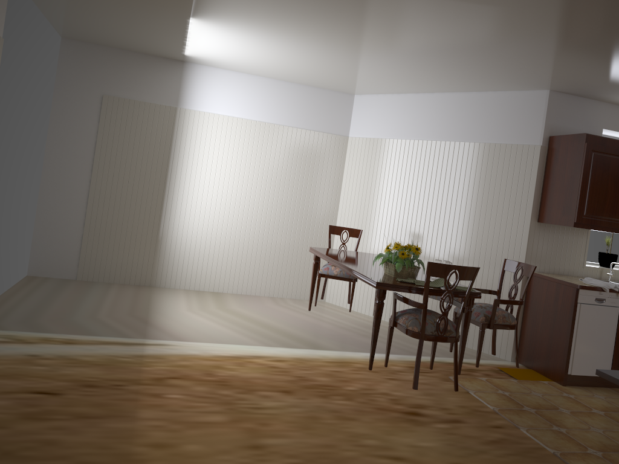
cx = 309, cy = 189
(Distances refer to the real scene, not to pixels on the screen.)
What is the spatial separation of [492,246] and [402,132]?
1.56 metres

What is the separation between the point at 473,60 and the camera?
421cm

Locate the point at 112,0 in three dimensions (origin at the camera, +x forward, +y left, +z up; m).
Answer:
(3.99, 1.47, 1.41)

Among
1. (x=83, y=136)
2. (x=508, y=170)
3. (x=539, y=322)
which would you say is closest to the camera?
(x=539, y=322)

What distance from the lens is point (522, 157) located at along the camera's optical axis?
16.0 feet

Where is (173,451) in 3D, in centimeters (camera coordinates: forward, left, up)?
(241, 61, -118)

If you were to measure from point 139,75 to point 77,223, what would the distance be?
1.67m

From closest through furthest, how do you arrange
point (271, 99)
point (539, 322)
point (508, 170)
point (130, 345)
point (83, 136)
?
point (130, 345)
point (539, 322)
point (508, 170)
point (83, 136)
point (271, 99)

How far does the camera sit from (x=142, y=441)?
2.46m

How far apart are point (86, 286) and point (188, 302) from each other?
1.05 metres

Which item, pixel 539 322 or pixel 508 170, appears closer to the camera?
pixel 539 322

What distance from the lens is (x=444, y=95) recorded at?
5.48m

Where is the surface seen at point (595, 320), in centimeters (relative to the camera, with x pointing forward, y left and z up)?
(426, -228, -105)

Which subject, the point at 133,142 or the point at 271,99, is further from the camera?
the point at 271,99

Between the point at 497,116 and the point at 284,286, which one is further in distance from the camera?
the point at 284,286

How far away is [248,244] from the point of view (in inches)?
236

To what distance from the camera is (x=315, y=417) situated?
2.99 metres

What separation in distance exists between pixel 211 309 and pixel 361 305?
1703 mm

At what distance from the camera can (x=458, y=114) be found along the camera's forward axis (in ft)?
17.6

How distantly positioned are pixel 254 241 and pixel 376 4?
133 inches

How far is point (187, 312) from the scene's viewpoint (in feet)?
16.0

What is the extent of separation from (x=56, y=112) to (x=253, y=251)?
2.52 metres

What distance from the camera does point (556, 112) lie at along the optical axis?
4.81 m
